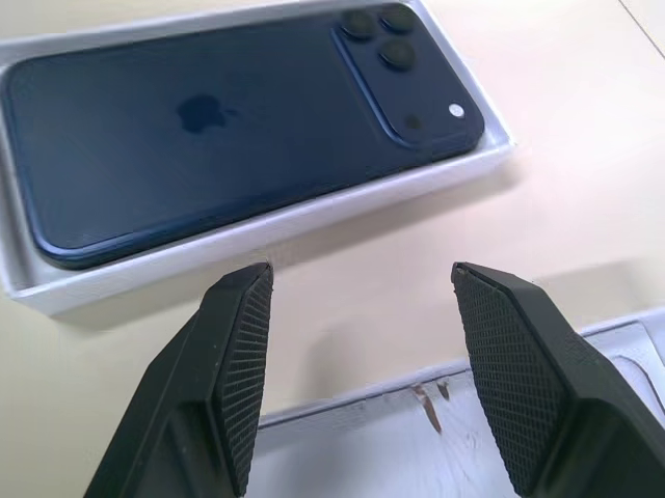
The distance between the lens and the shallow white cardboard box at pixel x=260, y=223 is 5.0 in.
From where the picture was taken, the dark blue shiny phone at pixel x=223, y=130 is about 5.4 in away.
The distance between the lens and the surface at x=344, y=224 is 5.6 in.
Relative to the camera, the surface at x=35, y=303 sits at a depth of 4.4 in.
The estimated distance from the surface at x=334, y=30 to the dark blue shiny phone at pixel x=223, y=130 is 2.6 in.
